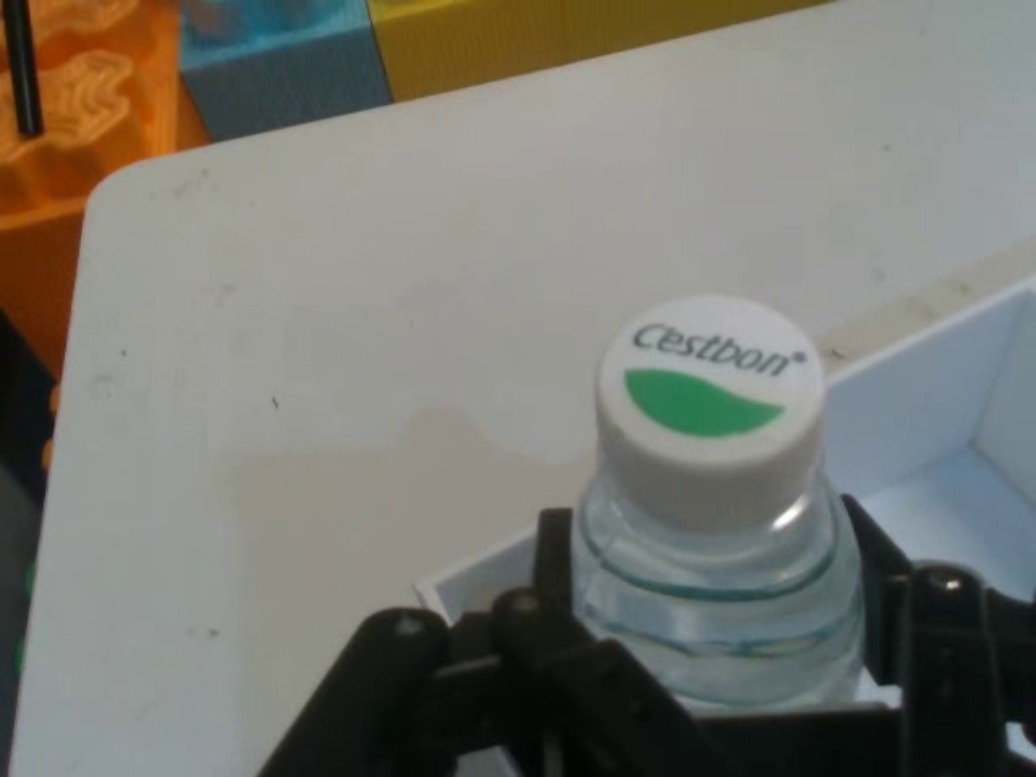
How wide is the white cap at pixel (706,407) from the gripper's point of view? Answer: ~3.1 cm
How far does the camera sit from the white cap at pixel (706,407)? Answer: ~13.9 cm
